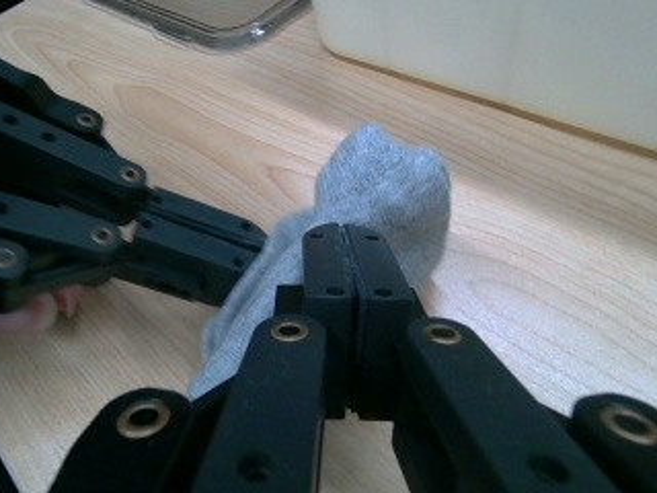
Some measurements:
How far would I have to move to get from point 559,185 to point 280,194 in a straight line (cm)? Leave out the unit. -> 10.5
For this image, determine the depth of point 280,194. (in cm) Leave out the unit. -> 18.4
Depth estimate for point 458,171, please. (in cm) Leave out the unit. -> 17.8
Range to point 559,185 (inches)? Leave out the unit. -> 6.6
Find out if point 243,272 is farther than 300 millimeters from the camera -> no
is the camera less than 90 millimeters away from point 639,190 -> no
